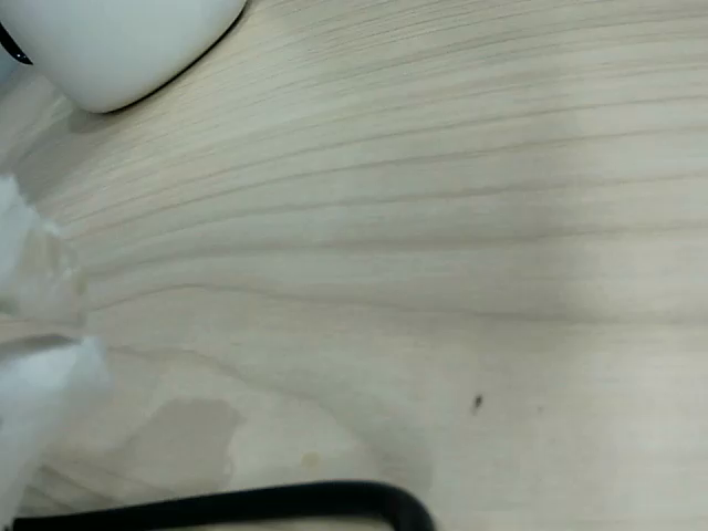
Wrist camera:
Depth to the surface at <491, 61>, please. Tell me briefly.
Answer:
From where the picture was taken, the surface at <491, 61> is about 0.115 metres away.
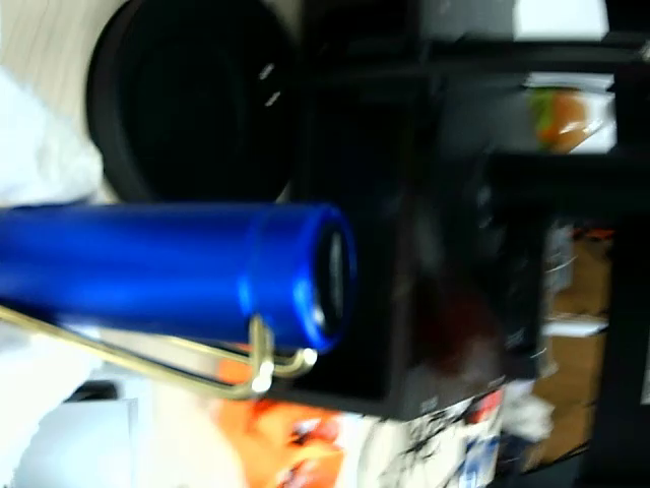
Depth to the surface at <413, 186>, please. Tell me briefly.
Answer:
From where the picture was taken, the surface at <413, 186> is about 0.328 metres away.
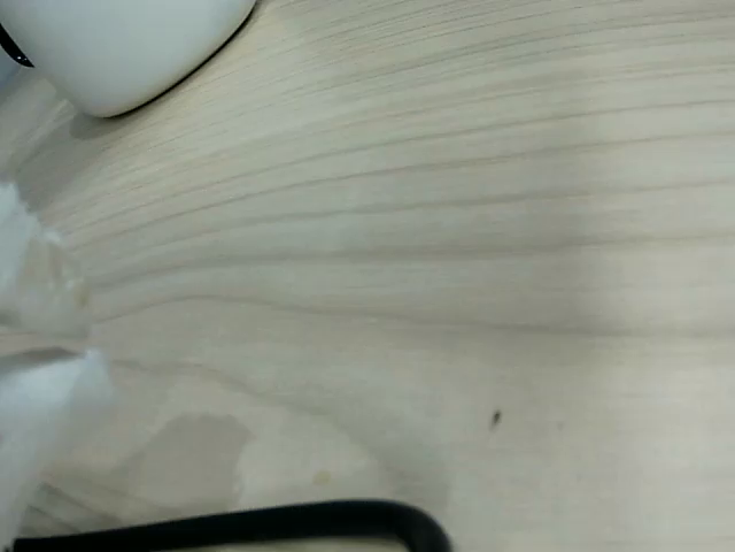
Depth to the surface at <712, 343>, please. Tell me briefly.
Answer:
From where the picture was taken, the surface at <712, 343> is about 0.067 metres away.
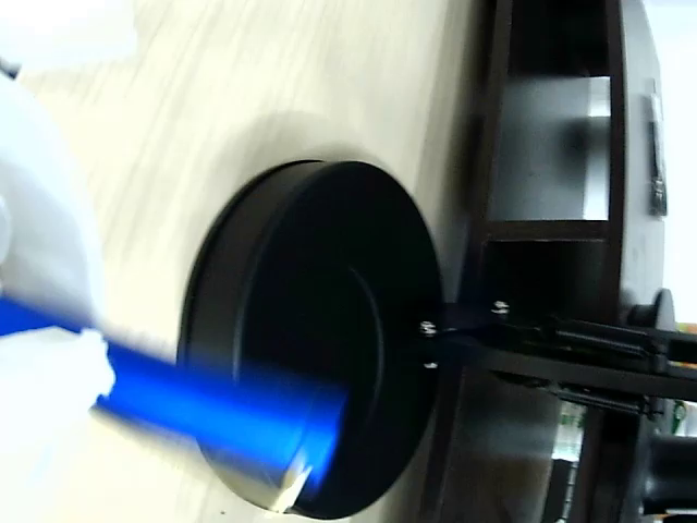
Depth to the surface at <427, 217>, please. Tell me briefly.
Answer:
From where the picture was taken, the surface at <427, 217> is about 0.366 metres away.
